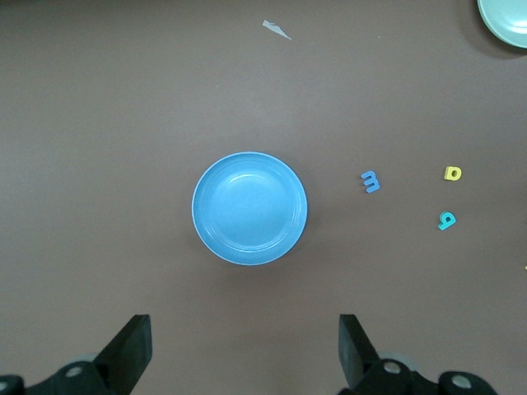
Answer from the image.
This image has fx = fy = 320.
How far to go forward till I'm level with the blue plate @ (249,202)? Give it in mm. 404 millimeters
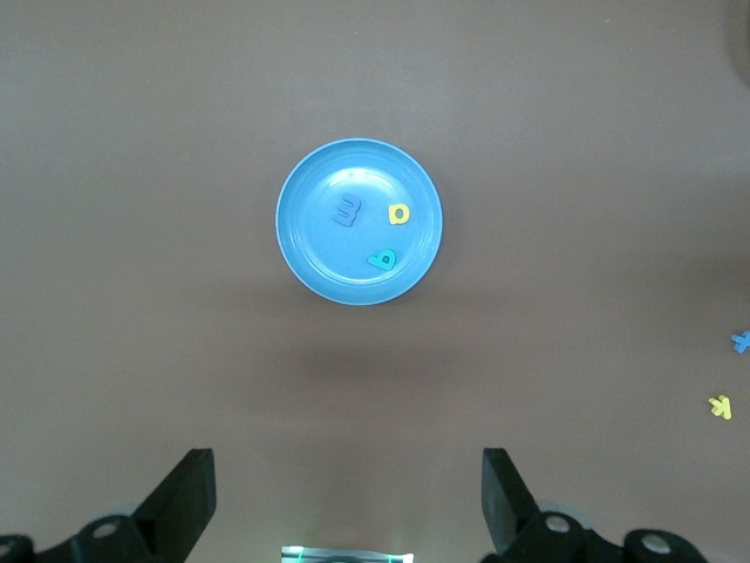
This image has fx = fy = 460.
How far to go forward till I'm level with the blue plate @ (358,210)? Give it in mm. 401 millimeters
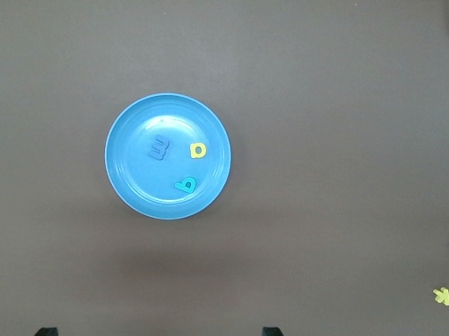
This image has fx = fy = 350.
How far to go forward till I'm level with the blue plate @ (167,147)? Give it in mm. 402 millimeters
